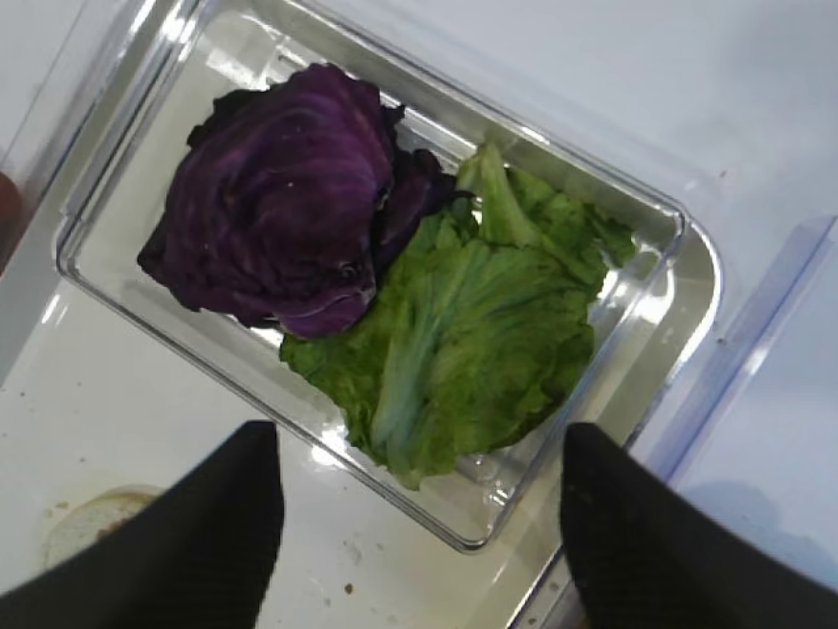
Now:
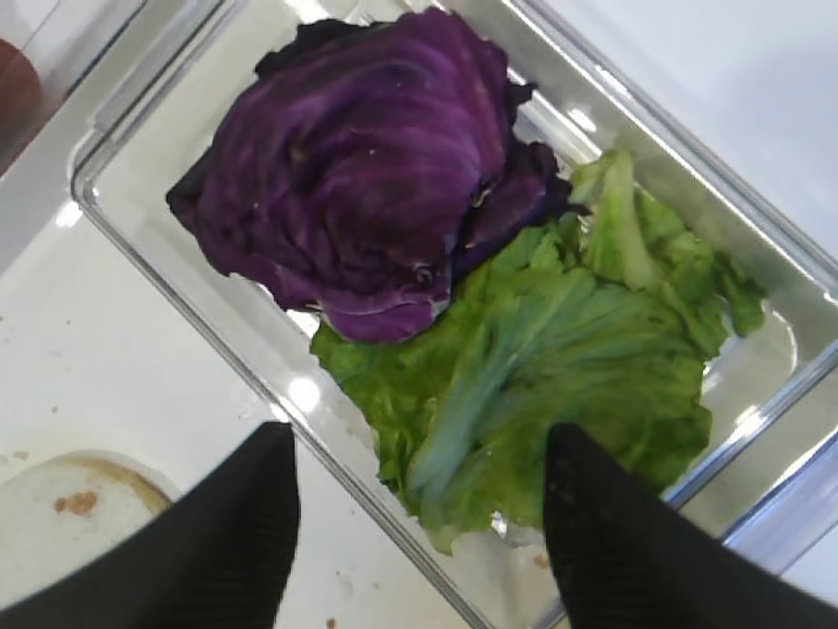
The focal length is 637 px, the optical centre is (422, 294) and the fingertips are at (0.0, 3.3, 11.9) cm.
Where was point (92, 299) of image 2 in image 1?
[95, 358]
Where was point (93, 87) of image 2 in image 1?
[62, 184]
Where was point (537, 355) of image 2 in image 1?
[456, 316]
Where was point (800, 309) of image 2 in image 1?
[660, 234]
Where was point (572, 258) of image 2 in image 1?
[467, 234]
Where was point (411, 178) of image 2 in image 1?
[324, 199]
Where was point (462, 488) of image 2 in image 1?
[421, 437]
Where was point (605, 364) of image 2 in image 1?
[510, 311]
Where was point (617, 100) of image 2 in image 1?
[473, 106]
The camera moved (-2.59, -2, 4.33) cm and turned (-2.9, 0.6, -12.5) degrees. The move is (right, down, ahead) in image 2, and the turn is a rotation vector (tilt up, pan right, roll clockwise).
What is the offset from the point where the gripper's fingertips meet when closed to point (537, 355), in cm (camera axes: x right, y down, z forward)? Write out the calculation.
Match in image 1: (456, 316)
Lens distortion: small
Corrected for the turn = (456, 316) rotated by (2.9, -0.6, 12.5) degrees = (447, 290)
Shift in x = 447 − 537 = -90 px
Pixels from centre = 447 − 422 = 25 px
Depth = (focal length × move right − pixels from centre × move ahead) ÷ shift = (637 × (-2.59) − 25 × 4.33) ÷ (-90) = (-1649.83 − 108.25) ÷ (-90) = -1758.08 ÷ (-90) = 19.5 cm
Right of the camera = (x − centre x) × depth ÷ focal length = (537 − 422) × 19.5 ÷ 637 = 3.5 cm
Down from the camera = (y − centre y) × depth ÷ focal length = (355 − 294) × 19.5 ÷ 637 = 1.9 cm
Offset = (right, down, depth) − fingertips = (3.5, 1.9, 19.5) − (0.0, 3.3, 11.9) = (3.5, -1.4, 7.6) cm
If I closed now, would that point be between the fingertips? no
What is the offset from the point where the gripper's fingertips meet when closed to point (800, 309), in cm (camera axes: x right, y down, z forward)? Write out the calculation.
Match in image 1: (660, 234)
Lens distortion: small
Corrected for the turn = (660, 234) rotated by (2.9, -0.6, 12.5) degrees = (664, 254)
Shift in x = 664 − 800 = -136 px
Pixels from centre = 664 − 422 = 242 px
Depth = (focal length × move right − pixels from centre × move ahead) ÷ shift = (637 × (-2.59) − 242 × 4.33) ÷ (-136) = (-1649.83 − 1047.86) ÷ (-136) = -2697.69 ÷ (-136) = 19.8 cm
Right of the camera = (x − centre x) × depth ÷ focal length = (800 − 422) × 19.8 ÷ 637 = 11.7 cm
Down from the camera = (y − centre y) × depth ÷ focal length = (309 − 294) × 19.8 ÷ 637 = 0.5 cm
Offset = (right, down, depth) − fingertips = (11.7, 0.5, 19.8) − (0.0, 3.3, 11.9) = (11.7, -2.8, 7.9) cm
If I closed now, would that point be between the fingertips? no
